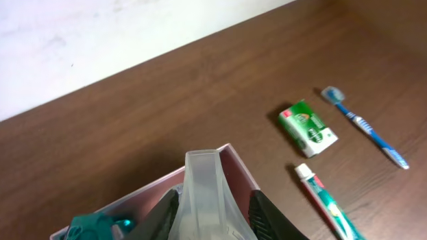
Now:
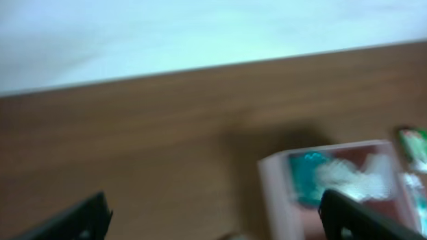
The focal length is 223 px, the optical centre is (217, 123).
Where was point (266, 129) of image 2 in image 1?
[98, 183]
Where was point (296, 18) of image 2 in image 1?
[65, 22]
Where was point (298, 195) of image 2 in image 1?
out of view
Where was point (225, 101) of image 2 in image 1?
[26, 165]
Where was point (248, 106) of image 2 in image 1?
[65, 160]
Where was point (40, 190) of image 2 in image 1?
out of view
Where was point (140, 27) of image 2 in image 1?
out of view
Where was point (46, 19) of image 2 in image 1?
out of view
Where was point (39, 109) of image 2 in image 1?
out of view
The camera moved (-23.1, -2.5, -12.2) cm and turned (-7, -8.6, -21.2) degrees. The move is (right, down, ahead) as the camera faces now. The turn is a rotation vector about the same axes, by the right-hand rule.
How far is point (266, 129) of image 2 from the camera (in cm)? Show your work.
Match in image 1: (98, 183)
Lens distortion: small
Corrected for the turn = (98, 183) rotated by (7, 8.6, 21.2) degrees = (131, 115)
Disparity in x = 131 - 266 = -135 px
Pixels from centre = 131 - 217 = -86 px
Depth = (focal length × move right - pixels from centre × move ahead) / disparity = (223 × (-23.1) - (-86) × (-12.2)) / (-135) = (-5151.3 - 1049.2) / (-135) = -6200.5 / (-135) = 45.9 cm
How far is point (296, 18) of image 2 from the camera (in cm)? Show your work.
Match in image 1: (65, 22)
Lens distortion: small
Corrected for the turn = (65, 22) rotated by (7, 8.6, 21.2) degrees = (150, -47)
Disparity in x = 150 - 296 = -146 px
Pixels from centre = 150 - 217 = -67 px
Depth = (focal length × move right - pixels from centre × move ahead) / disparity = (223 × (-23.1) - (-67) × (-12.2)) / (-146) = (-5151.3 - 817.4) / (-146) = -5968.7 / (-146) = 40.9 cm
